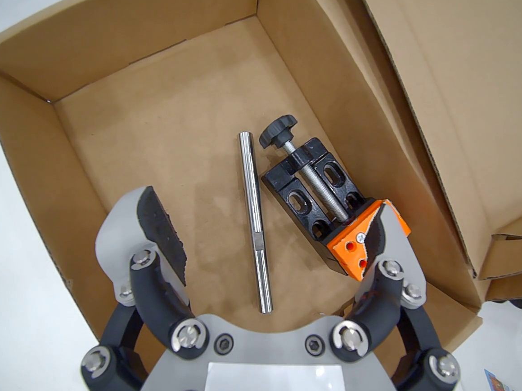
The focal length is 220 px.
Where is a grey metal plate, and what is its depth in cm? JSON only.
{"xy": [267, 350], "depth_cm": 5.7}
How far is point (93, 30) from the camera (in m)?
0.139
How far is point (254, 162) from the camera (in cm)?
18.4
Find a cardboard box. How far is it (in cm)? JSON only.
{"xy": [146, 42], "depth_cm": 17.0}
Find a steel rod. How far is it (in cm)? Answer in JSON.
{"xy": [253, 200], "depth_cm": 17.9}
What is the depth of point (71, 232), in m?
0.128
